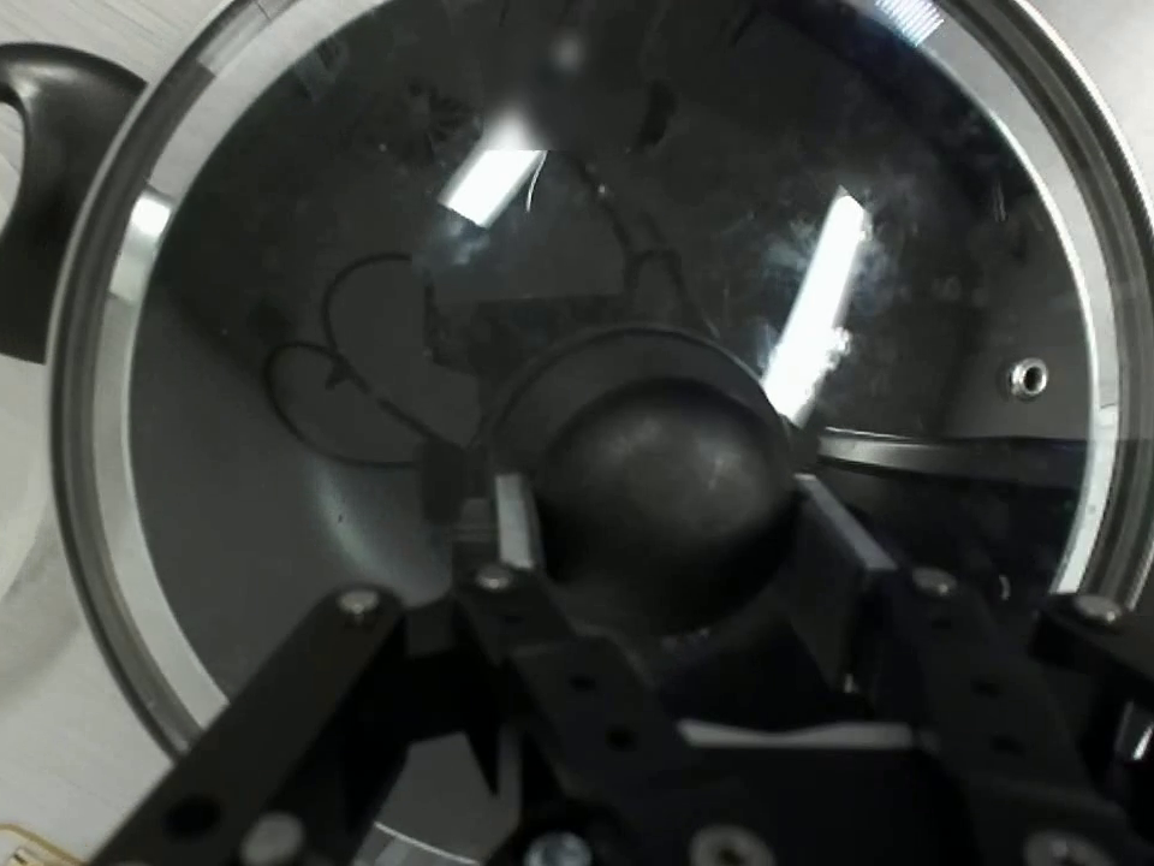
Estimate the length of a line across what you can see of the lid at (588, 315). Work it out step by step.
Real size ≈ 24.7 cm
Edge pixels: (58, 399), (1153, 227)
Size in the image = sqrt((1153 - 58)^2 + (399 - 227)^2) = 1108 px
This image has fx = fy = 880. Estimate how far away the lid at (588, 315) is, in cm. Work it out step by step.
Distance from the camera = focal length * real size / size in the image = 880 * 24.7 / 1108 = 19.6 cm
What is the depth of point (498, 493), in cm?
16.0
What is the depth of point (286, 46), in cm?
19.0
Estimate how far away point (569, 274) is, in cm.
19.8
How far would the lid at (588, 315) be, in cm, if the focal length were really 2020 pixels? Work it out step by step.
Distance from the camera = focal length * real size / size in the image = 2020 * 24.7 / 1108 = 45.0 cm
